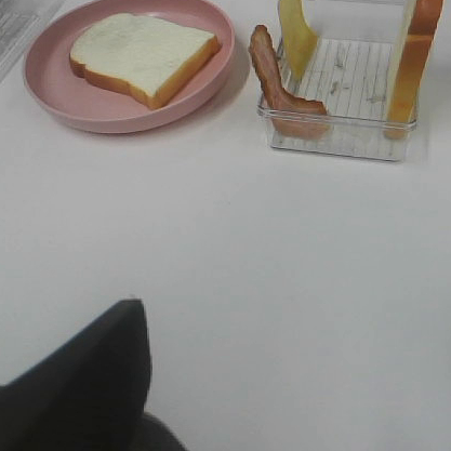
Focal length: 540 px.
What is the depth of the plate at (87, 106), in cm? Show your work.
Actual span ≈ 20.0 cm
Edge pixels: (25, 62), (231, 62)
Apparent span = 231 − 25 = 206 px
Distance from the camera = focal length × actual span ÷ apparent span = 540 × 20.0 ÷ 206 = 52.4 cm
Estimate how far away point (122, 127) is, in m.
0.48
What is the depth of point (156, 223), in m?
0.43
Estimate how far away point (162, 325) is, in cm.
37.8
